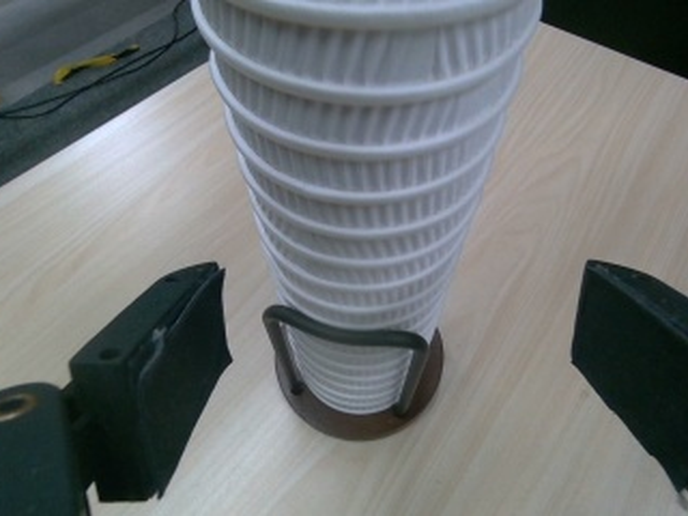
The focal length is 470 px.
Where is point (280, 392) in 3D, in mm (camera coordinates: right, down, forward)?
(-40, 85, 296)

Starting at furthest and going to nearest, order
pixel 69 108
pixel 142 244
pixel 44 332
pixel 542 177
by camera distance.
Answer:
pixel 69 108 → pixel 542 177 → pixel 142 244 → pixel 44 332

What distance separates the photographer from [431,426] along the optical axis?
0.284m

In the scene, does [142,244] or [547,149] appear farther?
[547,149]

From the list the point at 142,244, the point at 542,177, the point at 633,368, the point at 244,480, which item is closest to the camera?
the point at 633,368

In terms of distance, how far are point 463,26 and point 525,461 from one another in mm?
261

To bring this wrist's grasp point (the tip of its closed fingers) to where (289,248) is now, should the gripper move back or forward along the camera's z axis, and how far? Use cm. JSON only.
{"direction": "forward", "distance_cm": 3.6}

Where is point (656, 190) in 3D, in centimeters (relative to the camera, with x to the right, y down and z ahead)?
(27.2, -5.9, 39.6)

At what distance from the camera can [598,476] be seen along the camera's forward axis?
26.7 cm

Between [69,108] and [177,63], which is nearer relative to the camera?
[69,108]

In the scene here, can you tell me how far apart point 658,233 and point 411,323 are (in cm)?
29.8

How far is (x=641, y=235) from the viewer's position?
1.210 feet

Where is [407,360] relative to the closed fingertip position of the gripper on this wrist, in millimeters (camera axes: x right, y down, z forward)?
(17, 40, 105)

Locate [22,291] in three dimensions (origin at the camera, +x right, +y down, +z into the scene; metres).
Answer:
(-0.228, 0.024, 0.334)

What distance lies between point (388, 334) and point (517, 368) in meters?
0.166

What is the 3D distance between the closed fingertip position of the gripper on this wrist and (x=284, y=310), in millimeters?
82

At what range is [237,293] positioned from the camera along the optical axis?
335 mm

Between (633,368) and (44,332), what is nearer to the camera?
(633,368)

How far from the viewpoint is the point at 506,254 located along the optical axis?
1.168 ft

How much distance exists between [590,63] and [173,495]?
55.4 centimetres

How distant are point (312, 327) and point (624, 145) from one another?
0.393m

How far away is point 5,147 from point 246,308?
1354 mm

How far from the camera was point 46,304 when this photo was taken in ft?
1.077

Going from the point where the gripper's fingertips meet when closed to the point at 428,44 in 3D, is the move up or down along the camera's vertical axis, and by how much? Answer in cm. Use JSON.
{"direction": "up", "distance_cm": 4.9}

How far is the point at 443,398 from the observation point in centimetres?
29.4

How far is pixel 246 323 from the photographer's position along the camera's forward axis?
0.322 meters

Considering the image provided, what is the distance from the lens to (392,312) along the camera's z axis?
6.68 inches
